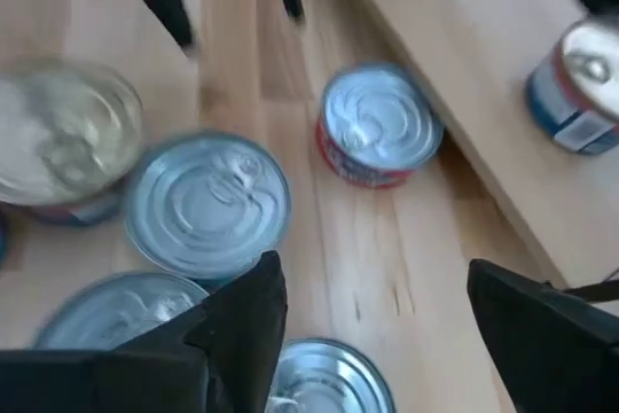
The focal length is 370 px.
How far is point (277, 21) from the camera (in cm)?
30.4
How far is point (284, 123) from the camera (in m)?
0.269
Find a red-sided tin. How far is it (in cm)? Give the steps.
Position in the image: (378, 127)
Endpoints: (338, 75), (407, 175)
Apparent span = √((407 − 338)² + (175 − 75)²) = 121 px
Physical span ≈ 8.3 cm
Depth = focal length × physical span ÷ apparent span = 370 × 8.3 ÷ 121 = 25.4 cm
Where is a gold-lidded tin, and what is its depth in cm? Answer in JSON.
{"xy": [600, 95], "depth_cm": 22.2}
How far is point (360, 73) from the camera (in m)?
0.261
